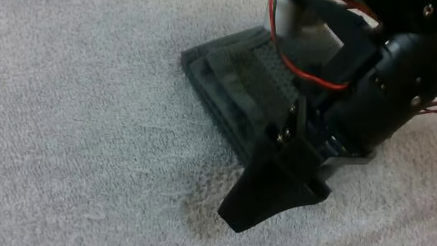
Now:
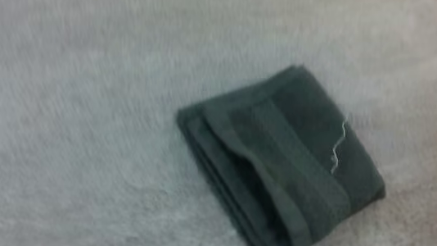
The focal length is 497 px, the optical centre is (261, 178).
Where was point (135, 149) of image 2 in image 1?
[141, 91]
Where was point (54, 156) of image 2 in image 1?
[63, 96]
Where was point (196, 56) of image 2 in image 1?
[199, 0]
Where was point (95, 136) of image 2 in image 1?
[102, 78]
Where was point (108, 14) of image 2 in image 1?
out of view
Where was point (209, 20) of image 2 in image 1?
out of view
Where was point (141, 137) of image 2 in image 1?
[146, 79]
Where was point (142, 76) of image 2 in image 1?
[146, 20]
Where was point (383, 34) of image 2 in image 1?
out of view
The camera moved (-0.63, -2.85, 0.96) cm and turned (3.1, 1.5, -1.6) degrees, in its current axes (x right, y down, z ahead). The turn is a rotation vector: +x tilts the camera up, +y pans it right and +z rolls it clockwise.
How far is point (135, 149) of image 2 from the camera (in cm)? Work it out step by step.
Same point in image 1: (141, 91)
Lens distortion: small
Without the rotation = (141, 91) rotated by (-3.1, -1.5, 1.6) degrees = (130, 115)
Shift in y = 115 - 149 = -34 px
Pixels from centre = 115 - 178 = -63 px
Depth = (focal length * move down - pixels from centre * move ahead) / shift = (497 * (-2.85) - (-63) * 0.96) / (-34) = (-1416.45 - (-60.48)) / (-34) = -1355.97 / (-34) = 39.9 cm
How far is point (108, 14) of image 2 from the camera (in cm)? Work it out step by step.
Same point in image 1: out of view, so can't triangulate
Estimated depth ≈ 44.6 cm
